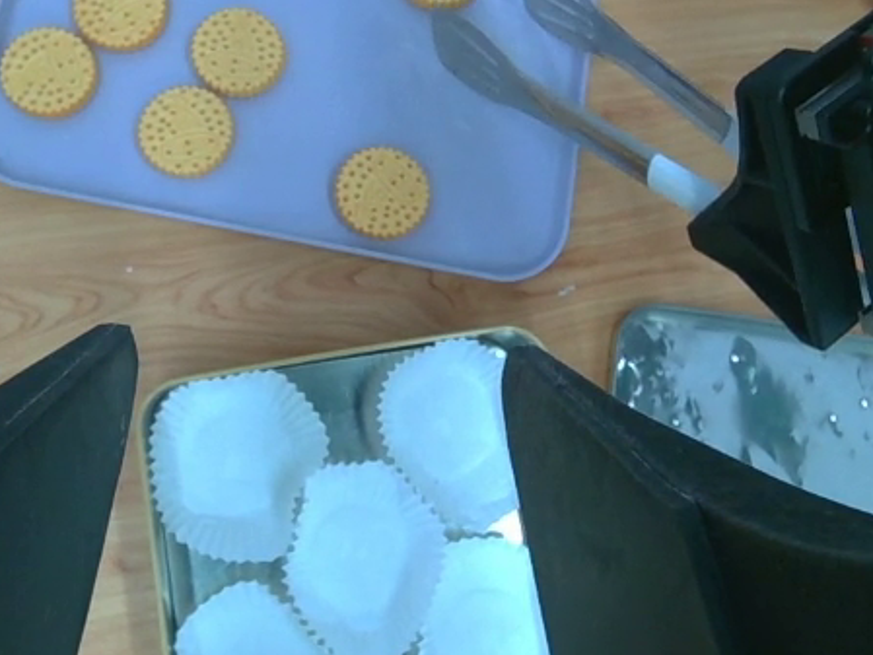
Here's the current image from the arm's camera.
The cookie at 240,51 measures 48 mm across.
